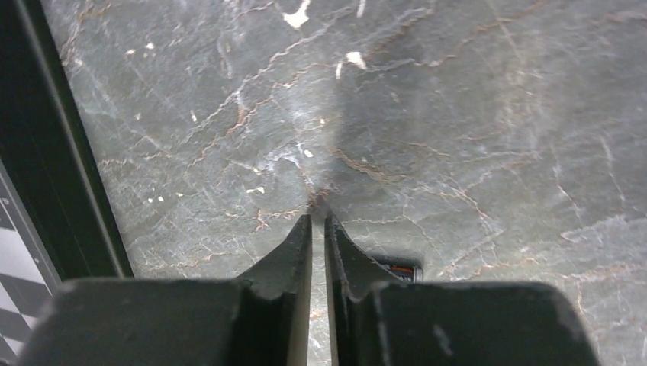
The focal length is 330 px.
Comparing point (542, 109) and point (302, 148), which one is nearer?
point (542, 109)

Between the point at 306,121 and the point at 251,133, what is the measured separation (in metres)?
0.03

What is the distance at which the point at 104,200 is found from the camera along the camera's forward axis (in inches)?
7.23

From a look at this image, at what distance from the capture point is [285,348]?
0.199 ft

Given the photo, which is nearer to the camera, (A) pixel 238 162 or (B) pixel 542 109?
(B) pixel 542 109

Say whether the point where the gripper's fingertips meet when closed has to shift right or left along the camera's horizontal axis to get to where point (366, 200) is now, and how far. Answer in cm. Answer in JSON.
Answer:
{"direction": "right", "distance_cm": 2.1}

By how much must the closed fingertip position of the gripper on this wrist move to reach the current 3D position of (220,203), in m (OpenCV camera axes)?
(-0.049, -0.007, 0.016)

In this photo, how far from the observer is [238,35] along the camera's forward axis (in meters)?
0.12

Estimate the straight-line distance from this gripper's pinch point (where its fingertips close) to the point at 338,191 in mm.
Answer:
17

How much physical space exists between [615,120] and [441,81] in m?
0.06

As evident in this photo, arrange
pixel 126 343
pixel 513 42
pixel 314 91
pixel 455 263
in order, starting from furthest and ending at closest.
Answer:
pixel 455 263 → pixel 314 91 → pixel 513 42 → pixel 126 343

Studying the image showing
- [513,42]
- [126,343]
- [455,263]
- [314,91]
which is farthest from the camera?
[455,263]

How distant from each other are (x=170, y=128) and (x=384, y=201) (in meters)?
0.10

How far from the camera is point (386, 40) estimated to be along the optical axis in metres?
0.11

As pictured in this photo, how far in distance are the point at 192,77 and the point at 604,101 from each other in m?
0.15

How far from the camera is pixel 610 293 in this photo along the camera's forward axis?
0.437 feet

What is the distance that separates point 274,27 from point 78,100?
0.11 metres

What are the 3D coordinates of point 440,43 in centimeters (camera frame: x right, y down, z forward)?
(3.9, -4.6, 10.7)

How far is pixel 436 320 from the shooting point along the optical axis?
0.105ft

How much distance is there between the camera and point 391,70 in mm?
115

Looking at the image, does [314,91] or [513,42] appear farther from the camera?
[314,91]

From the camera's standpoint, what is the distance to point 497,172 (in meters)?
0.12

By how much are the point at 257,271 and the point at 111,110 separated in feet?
0.40

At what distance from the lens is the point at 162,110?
0.15 m

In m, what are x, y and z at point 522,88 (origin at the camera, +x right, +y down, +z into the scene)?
(0.065, -0.031, 0.107)

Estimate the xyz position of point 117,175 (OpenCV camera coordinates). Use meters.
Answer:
(-0.109, -0.004, 0.174)

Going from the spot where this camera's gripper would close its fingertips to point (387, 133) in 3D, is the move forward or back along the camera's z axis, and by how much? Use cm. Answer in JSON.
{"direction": "back", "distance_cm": 2.4}
